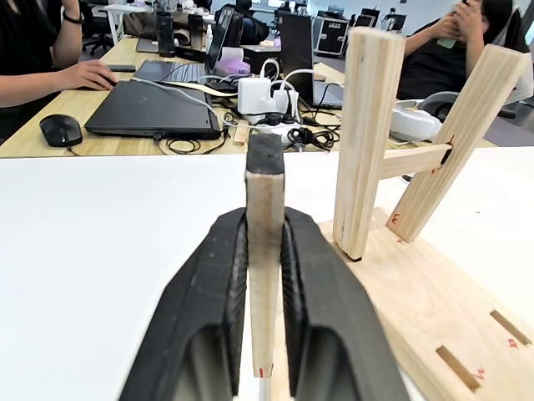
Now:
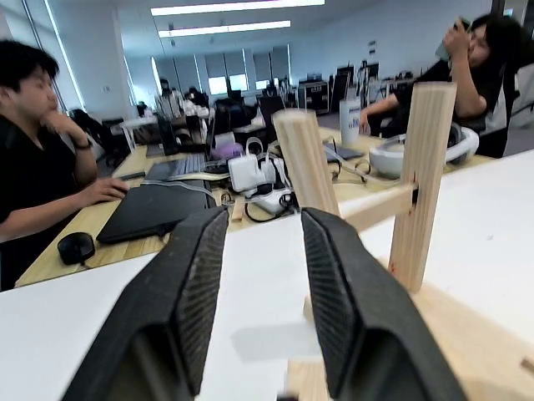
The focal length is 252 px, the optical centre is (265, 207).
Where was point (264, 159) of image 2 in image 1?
[278, 86]
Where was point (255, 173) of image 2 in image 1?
[266, 98]
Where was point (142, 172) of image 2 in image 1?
[131, 66]
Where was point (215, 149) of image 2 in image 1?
[220, 62]
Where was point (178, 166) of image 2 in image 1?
[175, 71]
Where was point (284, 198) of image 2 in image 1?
[293, 133]
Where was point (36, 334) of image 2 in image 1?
[21, 210]
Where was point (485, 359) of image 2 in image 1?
[460, 305]
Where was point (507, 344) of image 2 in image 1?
[480, 298]
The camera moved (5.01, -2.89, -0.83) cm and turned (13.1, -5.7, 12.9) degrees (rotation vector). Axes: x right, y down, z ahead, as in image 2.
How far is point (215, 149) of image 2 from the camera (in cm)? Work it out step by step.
Same point in image 1: (220, 62)
Lens distortion: small
Corrected for the turn = (220, 62) rotated by (-13.1, 5.7, -12.9) degrees = (227, 141)
Shift in x = 227 - 215 = 12 px
Pixels from centre = 227 - 265 = -38 px
Depth = (focal length · move right - pixels from centre · move ahead) / shift = (252 · 5.01 - (-38) · (-0.83)) / 12 = (1262.52 - 31.54) / 12 = 1230.98 / 12 = 102.6 cm
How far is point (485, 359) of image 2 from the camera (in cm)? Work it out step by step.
Same point in image 1: (460, 305)
Lens distortion: small
Corrected for the turn = (460, 305) rotated by (-13.1, 5.7, -12.9) degrees = (558, 330)
Shift in x = 558 - 485 = 73 px
Pixels from centre = 558 - 265 = 293 px
Depth = (focal length · move right - pixels from centre · move ahead) / shift = (252 · 5.01 - 293 · (-0.83)) / 73 = (1262.52 - (-243.19)) / 73 = 1505.71 / 73 = 20.6 cm
